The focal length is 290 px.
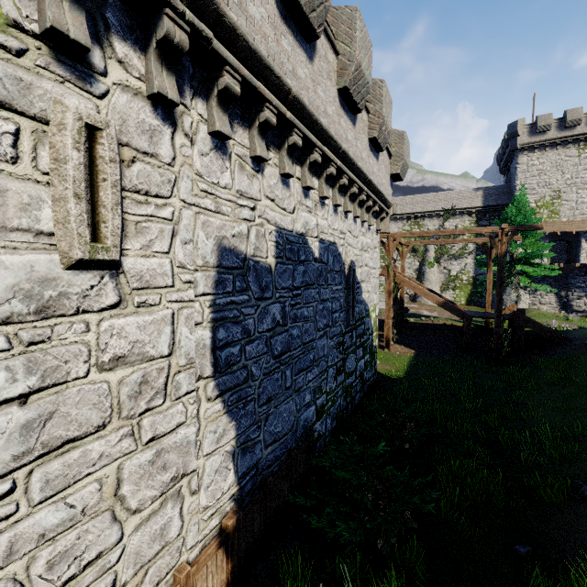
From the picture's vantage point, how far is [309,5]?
5.19 m

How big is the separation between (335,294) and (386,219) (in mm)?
6913

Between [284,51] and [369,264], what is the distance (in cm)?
877

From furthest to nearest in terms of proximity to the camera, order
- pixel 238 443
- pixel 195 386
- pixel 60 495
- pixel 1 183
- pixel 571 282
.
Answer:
pixel 571 282
pixel 238 443
pixel 195 386
pixel 60 495
pixel 1 183

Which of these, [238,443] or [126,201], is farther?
[238,443]

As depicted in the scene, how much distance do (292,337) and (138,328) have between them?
12.6 ft

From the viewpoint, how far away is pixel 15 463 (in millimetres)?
2482

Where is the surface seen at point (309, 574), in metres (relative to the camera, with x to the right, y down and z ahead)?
(0.26, 4.64, 4.84)

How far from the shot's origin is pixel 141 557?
355cm

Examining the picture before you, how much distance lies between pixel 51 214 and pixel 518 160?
4718 cm

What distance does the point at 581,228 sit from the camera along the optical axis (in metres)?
32.9

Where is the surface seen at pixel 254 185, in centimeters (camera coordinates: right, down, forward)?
(-71, -195, 532)

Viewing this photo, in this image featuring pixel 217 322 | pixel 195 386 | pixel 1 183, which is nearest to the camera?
pixel 1 183

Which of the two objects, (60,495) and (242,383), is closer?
(60,495)

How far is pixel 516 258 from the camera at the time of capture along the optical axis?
2277 cm

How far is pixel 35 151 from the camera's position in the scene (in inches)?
99.6

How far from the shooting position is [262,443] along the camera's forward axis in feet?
19.2

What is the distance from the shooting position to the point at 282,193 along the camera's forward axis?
20.4 feet

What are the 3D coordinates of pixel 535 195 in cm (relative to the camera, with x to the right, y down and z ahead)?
(2903, -1173, 3525)

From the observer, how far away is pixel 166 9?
10.4 ft

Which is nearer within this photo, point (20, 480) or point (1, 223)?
point (1, 223)

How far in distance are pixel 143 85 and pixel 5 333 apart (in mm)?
2947

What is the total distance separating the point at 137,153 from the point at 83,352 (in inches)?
88.0
